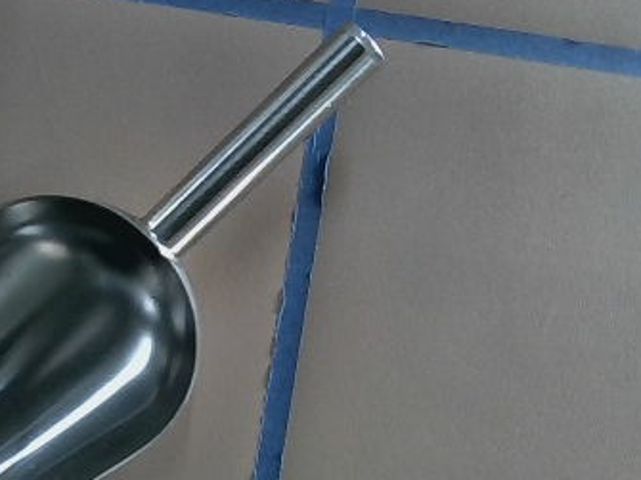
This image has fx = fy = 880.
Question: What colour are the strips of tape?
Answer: The strips of tape are blue.

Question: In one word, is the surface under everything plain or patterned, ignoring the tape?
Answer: Plain

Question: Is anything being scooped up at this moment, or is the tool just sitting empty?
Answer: It looks empty

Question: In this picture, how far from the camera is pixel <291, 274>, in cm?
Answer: Around 34.1 cm.

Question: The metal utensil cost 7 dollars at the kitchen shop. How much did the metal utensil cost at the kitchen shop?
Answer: The metal utensil cost 7 dollars.

